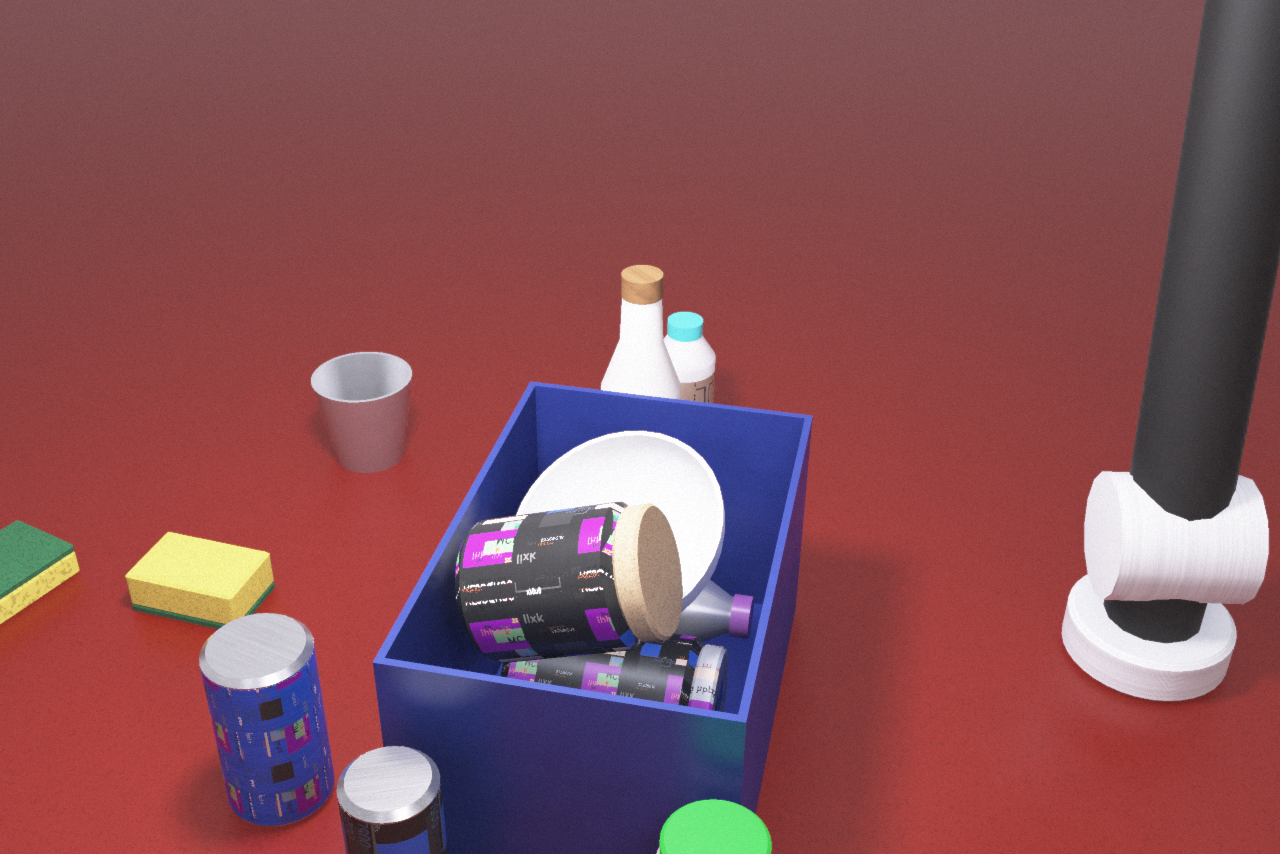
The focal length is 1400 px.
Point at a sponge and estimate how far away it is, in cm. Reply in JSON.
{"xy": [200, 581], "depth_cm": 101.0}
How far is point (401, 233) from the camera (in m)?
1.598
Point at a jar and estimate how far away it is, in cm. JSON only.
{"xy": [569, 582], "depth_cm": 77.0}
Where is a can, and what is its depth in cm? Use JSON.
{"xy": [268, 718], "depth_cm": 81.1}
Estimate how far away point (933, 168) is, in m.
1.776
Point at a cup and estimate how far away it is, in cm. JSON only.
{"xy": [365, 422], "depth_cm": 115.2}
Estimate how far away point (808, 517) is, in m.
1.141
